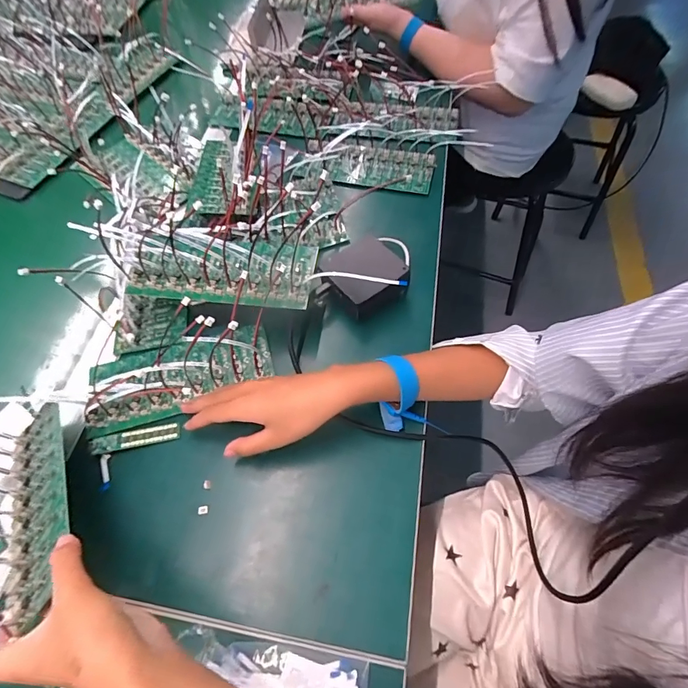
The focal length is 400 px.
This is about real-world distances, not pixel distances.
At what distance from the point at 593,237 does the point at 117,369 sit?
159.9 centimetres

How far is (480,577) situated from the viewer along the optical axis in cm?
41.5

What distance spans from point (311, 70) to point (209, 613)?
76.2 centimetres

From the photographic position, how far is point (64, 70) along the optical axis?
712mm

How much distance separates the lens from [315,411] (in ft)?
1.14

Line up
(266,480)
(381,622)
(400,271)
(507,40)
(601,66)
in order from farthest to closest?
(601,66) > (507,40) > (400,271) > (266,480) > (381,622)

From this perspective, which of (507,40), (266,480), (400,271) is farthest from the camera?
(507,40)

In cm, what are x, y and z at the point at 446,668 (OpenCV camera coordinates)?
(10.7, 33.8, 41.6)

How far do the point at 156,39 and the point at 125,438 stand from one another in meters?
0.71

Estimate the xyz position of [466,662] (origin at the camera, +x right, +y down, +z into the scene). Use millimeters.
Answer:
(128, 332, 416)

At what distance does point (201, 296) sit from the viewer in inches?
16.49

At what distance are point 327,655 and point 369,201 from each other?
491mm

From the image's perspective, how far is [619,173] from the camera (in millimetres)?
1208

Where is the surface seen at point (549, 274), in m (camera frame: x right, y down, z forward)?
(0.767, -0.260, 1.485)

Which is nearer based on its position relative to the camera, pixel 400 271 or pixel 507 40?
pixel 400 271

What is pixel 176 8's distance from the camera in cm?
104.0

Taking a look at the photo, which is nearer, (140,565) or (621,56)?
(140,565)

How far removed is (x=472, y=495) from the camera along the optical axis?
0.49 meters

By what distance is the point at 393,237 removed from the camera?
509 mm

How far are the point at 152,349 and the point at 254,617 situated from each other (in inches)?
11.32

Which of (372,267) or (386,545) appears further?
(372,267)

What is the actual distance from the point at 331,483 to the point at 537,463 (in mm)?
249

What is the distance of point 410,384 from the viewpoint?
370mm
